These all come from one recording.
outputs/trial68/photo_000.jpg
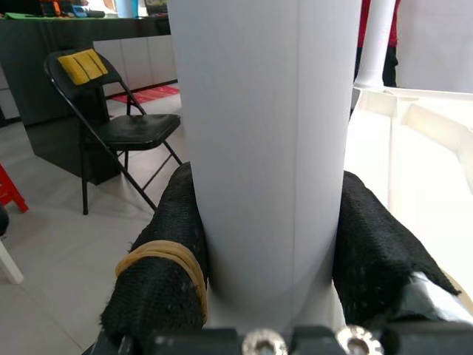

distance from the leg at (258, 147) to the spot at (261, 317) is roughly 4.5 centimetres
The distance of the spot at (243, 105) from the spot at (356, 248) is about 3.8 centimetres.
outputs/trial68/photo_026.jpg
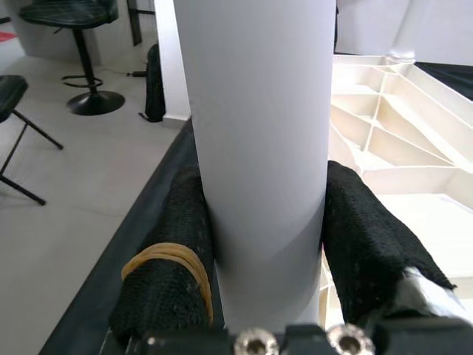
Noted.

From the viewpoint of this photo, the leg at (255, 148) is 6.5 centimetres away.
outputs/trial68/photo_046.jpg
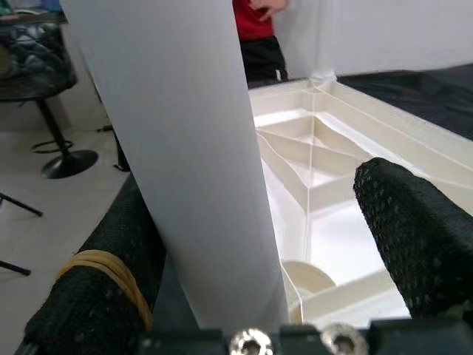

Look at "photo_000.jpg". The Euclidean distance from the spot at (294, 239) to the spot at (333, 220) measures 1.1 centimetres.
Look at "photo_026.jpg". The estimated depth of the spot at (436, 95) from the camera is 38.8 centimetres.
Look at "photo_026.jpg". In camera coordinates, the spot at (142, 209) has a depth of 27.1 centimetres.
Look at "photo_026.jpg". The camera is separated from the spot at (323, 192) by 7.6 centimetres.
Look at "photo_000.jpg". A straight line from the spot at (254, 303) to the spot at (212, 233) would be 2.1 centimetres long.
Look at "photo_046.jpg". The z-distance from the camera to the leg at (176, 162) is 6.3 centimetres.
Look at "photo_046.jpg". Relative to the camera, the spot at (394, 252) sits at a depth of 7.7 centimetres.
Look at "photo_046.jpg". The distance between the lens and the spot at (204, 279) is 8.2 centimetres.
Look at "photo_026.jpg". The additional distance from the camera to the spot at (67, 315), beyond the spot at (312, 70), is 12.7 centimetres.
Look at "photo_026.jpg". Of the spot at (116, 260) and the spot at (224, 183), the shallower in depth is the spot at (224, 183).
